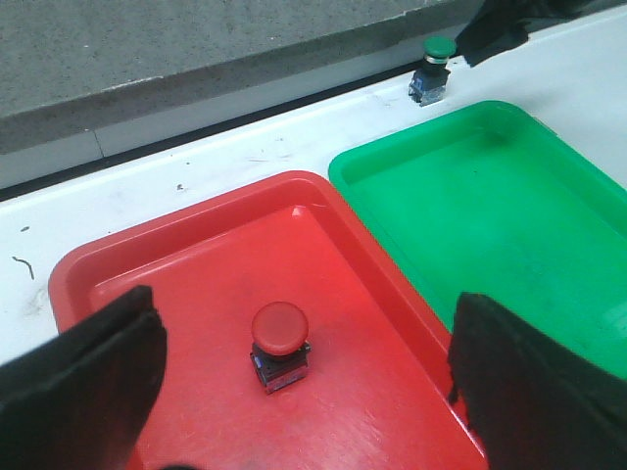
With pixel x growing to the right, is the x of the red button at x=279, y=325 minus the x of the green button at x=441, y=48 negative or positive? Negative
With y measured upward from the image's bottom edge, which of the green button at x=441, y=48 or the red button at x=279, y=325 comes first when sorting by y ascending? The red button
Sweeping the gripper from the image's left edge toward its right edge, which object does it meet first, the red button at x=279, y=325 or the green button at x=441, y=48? The red button
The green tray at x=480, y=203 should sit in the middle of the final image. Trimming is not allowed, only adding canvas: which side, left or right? Right
